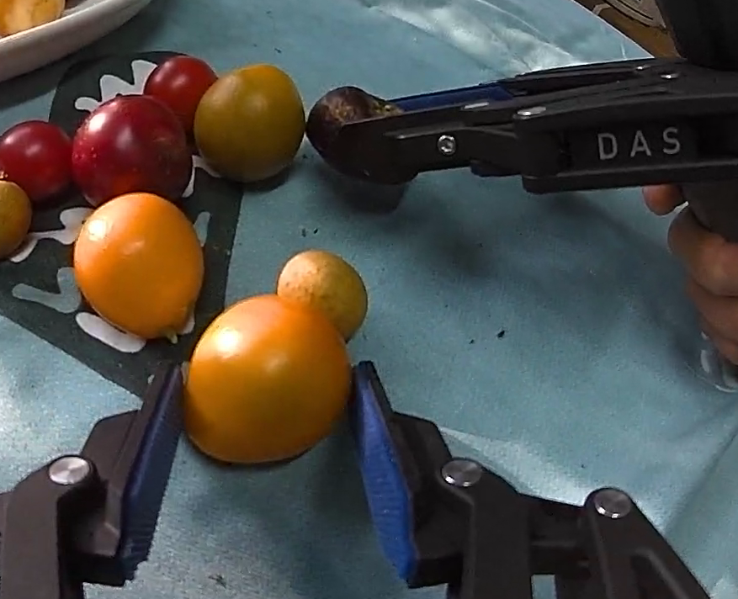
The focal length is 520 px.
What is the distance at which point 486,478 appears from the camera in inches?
3.22

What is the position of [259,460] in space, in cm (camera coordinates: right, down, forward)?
(-2.4, 3.8, 11.5)

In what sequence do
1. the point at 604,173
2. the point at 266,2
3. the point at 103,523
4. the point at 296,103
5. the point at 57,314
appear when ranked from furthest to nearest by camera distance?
the point at 266,2, the point at 296,103, the point at 57,314, the point at 604,173, the point at 103,523

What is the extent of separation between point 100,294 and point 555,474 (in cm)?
14.0

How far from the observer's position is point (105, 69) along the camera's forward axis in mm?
180

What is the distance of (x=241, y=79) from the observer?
0.152 m

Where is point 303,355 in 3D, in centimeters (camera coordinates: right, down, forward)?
(-1.4, 1.2, 11.1)

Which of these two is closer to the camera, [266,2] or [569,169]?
[569,169]

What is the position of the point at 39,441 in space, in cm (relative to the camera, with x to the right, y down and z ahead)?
(-8.1, 3.9, 10.9)

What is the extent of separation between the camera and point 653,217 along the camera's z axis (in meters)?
0.233

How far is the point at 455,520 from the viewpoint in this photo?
0.254 ft

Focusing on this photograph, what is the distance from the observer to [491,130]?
0.122m

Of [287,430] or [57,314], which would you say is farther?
[57,314]

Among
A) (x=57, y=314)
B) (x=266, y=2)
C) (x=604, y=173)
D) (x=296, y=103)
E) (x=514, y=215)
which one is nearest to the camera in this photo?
(x=604, y=173)

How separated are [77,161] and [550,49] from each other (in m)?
0.292

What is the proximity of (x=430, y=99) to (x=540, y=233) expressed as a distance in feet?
0.237

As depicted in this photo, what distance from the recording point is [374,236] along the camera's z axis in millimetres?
182

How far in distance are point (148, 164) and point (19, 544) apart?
113 mm

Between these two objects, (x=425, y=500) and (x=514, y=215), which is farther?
(x=514, y=215)

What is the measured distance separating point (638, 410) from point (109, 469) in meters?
0.168

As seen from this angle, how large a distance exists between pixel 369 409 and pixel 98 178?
0.100 metres

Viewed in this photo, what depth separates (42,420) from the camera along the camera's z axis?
0.112m

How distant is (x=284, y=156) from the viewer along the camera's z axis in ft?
0.538
